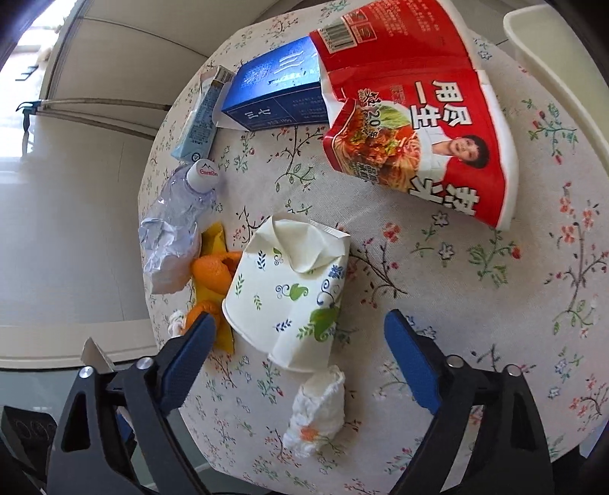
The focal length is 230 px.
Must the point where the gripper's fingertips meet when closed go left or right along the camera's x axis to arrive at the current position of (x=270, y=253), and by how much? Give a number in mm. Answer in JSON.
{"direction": "left", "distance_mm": 20}

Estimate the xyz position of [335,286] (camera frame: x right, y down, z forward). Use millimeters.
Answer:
(18, 17, 115)

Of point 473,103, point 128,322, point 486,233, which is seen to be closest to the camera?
point 473,103

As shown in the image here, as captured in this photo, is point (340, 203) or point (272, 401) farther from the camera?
point (272, 401)

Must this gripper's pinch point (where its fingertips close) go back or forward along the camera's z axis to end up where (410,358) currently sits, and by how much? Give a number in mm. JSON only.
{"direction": "back", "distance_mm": 50}

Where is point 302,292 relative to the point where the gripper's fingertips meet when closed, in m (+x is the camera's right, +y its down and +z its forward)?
(0.001, -0.014, 0.003)

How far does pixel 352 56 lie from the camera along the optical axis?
0.287 feet

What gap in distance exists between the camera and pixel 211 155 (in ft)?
0.81

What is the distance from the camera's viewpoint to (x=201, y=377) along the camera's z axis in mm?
266

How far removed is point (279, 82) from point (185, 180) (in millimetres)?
133

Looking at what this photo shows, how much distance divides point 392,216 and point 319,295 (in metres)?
0.06

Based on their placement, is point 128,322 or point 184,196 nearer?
point 184,196

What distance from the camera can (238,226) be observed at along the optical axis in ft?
0.69

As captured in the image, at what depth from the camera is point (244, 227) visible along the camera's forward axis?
20.6 centimetres

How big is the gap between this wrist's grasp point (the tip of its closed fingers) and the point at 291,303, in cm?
1.0

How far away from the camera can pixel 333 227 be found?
150mm

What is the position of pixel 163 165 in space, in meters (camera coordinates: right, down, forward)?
(-0.230, -0.145, 0.327)

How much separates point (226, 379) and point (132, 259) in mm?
507

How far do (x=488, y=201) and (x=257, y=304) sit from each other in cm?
13.4

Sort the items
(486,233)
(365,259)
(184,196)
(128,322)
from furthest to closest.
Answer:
1. (128,322)
2. (184,196)
3. (365,259)
4. (486,233)

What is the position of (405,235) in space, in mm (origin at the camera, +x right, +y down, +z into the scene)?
(60, -10, 122)

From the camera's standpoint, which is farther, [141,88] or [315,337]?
[141,88]

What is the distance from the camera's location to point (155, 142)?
0.36 metres

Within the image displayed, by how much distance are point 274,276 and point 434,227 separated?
99mm

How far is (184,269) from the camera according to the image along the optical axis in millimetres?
207

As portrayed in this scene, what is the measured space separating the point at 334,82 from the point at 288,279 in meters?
0.12

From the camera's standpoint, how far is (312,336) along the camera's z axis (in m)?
0.12
